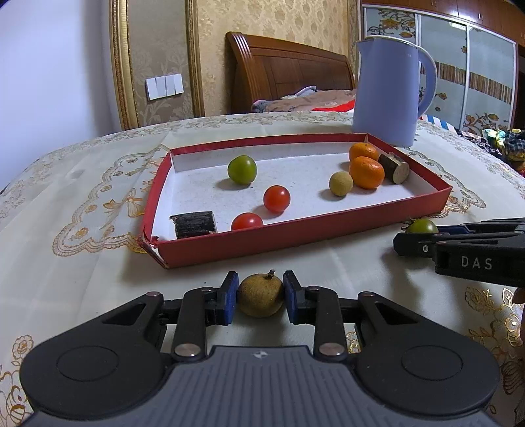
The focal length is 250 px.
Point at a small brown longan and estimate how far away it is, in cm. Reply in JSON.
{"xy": [261, 296], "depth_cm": 13.1}
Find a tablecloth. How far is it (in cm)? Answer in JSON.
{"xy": [82, 263], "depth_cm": 18.3}
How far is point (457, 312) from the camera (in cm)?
13.0
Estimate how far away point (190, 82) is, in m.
0.94
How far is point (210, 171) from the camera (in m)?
0.32
